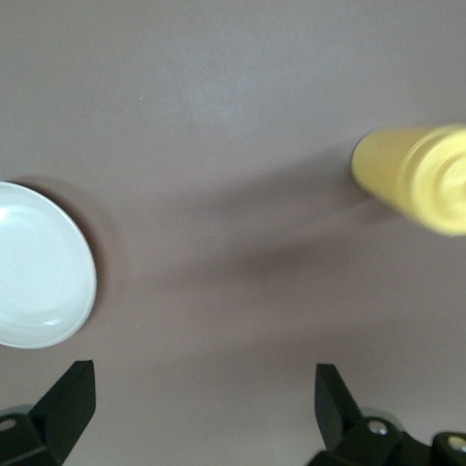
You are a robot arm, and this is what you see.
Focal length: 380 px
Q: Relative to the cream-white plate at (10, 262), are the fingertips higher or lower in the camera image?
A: lower
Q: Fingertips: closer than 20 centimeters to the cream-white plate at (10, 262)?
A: no
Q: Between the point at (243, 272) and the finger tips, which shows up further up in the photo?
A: the point at (243, 272)
